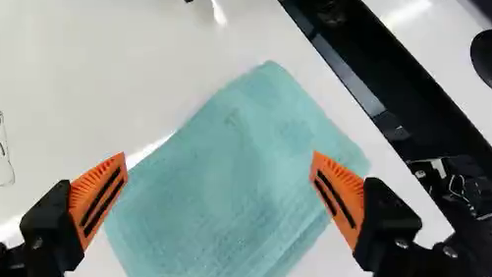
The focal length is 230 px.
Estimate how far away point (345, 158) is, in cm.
24.0
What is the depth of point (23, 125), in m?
0.26
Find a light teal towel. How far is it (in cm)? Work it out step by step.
Pixel: (218, 213)
Endpoints: (170, 139), (288, 269)
Apparent size = sqrt((288 - 170)^2 + (269 - 139)^2) = 176 px
True size: about 16.9 cm
Depth = focal length * true size / apparent size = 230 * 16.9 / 176 = 22.1 cm
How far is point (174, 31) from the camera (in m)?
0.29
